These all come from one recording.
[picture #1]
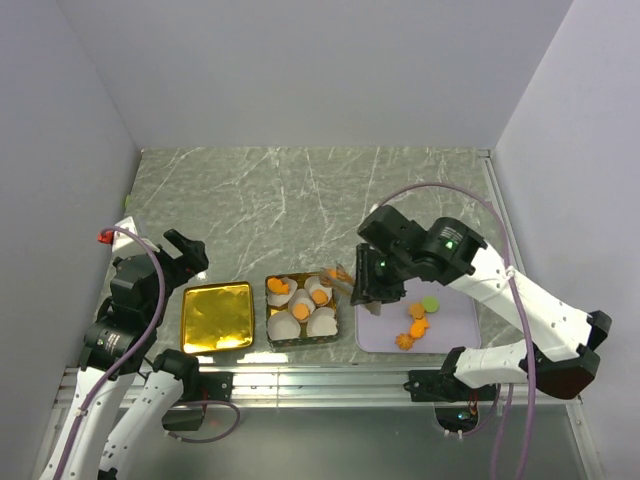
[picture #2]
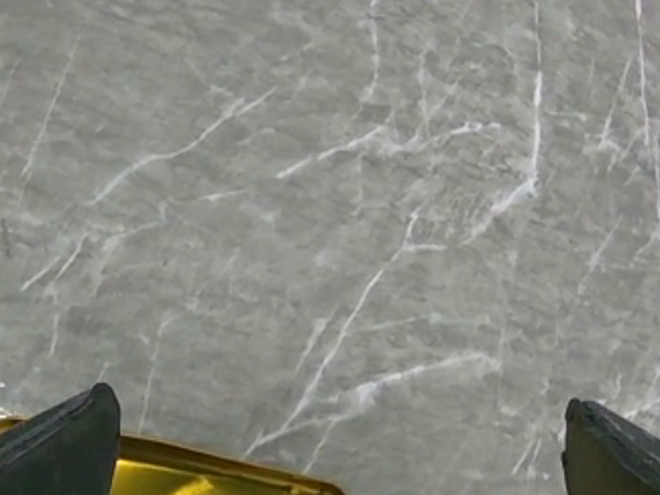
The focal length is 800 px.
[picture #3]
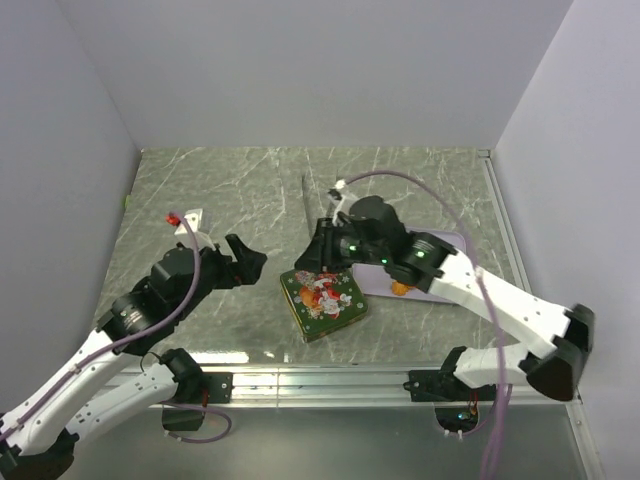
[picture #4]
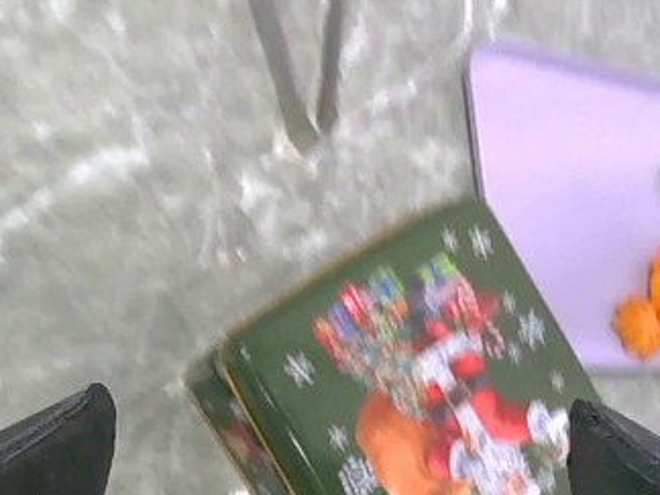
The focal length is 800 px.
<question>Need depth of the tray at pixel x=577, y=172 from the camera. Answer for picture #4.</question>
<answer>545 mm</answer>
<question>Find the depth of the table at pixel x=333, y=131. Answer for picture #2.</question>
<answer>481 mm</answer>
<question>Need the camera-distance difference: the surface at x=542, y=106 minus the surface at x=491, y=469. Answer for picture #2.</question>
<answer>123 mm</answer>
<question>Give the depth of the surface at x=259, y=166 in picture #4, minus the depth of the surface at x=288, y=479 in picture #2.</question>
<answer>60 mm</answer>
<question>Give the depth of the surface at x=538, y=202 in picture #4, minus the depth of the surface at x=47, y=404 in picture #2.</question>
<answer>159 mm</answer>
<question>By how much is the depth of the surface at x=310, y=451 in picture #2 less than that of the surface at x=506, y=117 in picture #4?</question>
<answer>132 mm</answer>
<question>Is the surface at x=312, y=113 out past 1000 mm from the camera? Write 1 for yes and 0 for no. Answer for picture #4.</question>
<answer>0</answer>
